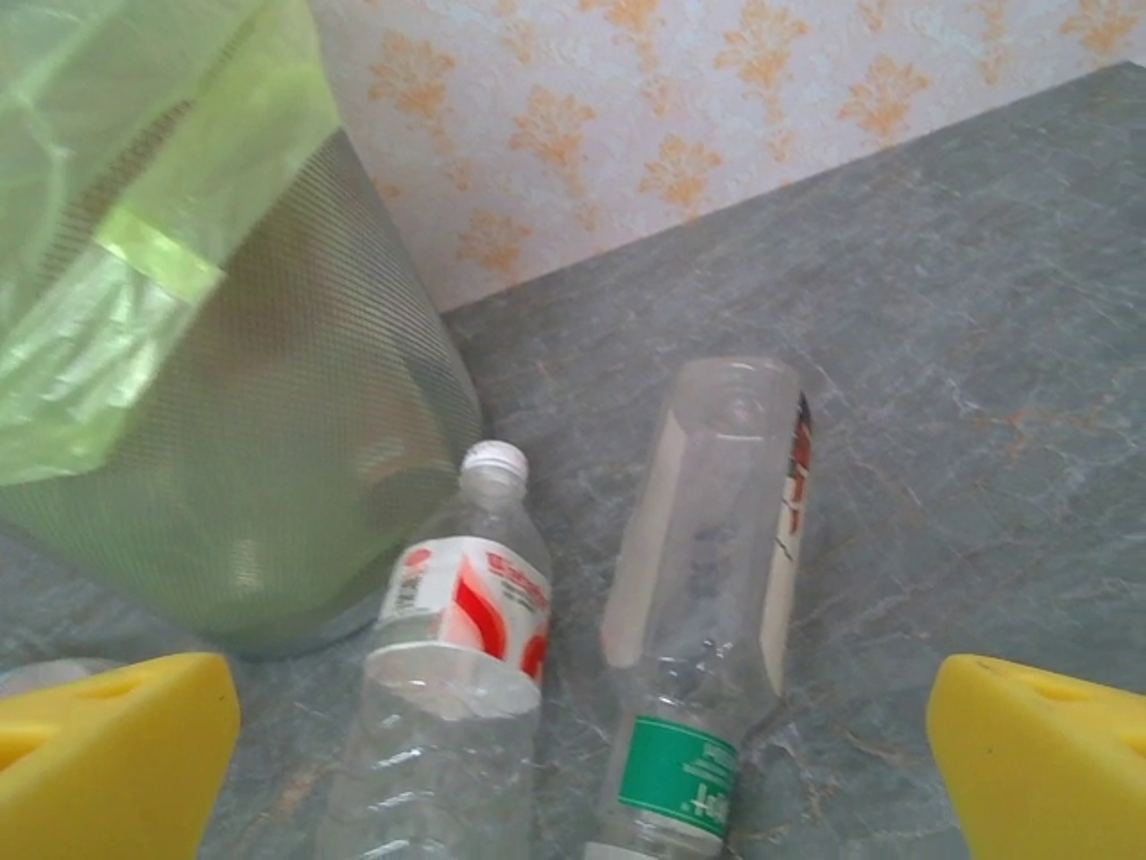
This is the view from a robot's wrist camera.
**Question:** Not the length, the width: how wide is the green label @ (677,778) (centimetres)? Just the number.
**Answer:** 3.4

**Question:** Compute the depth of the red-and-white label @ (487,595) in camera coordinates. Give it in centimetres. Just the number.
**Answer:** 27.0

